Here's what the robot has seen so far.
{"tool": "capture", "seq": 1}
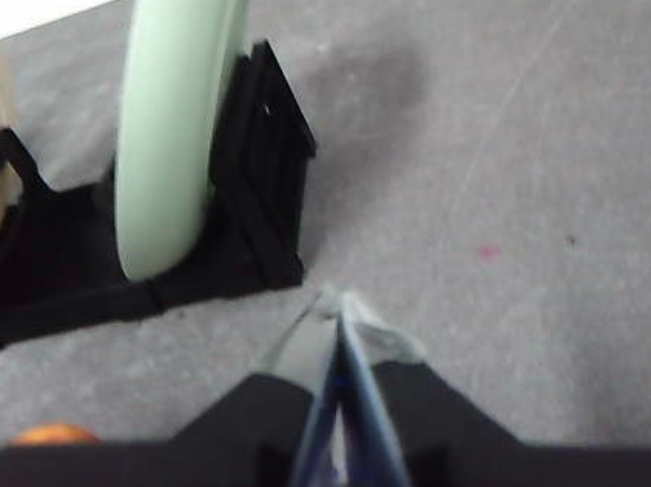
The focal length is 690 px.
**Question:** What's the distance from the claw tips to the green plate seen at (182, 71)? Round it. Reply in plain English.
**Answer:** The distance separating the green plate seen at (182, 71) from the fingertips is 15 cm.

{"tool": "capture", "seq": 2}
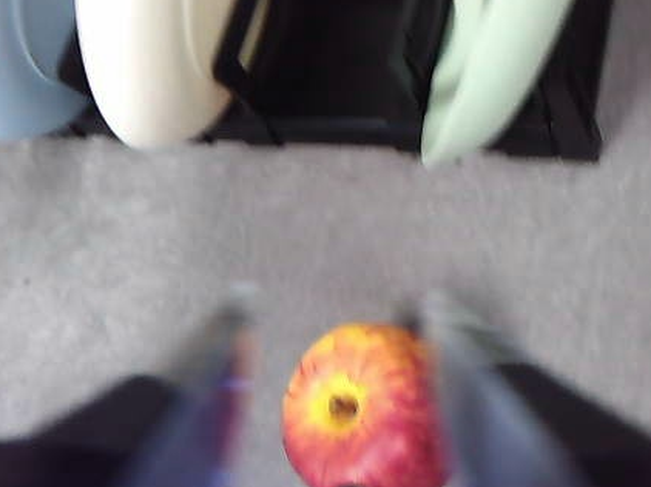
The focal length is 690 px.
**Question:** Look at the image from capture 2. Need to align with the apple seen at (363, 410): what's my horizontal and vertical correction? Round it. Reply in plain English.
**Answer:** The lateral and vertical move bringing the gripper in line with the apple seen at (363, 410) is 1 cm right and 10 cm down.

